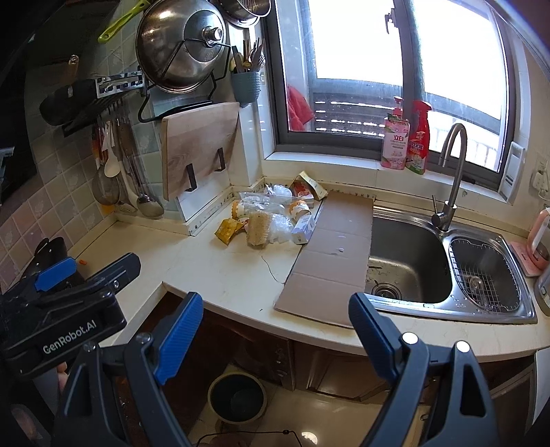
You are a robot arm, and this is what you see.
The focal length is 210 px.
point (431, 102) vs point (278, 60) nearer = point (431, 102)
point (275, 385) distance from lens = 84.3 cm
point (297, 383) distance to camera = 69.8 cm
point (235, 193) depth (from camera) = 79.8 cm
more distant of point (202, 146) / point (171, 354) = point (202, 146)
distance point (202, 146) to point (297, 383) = 91.1 cm
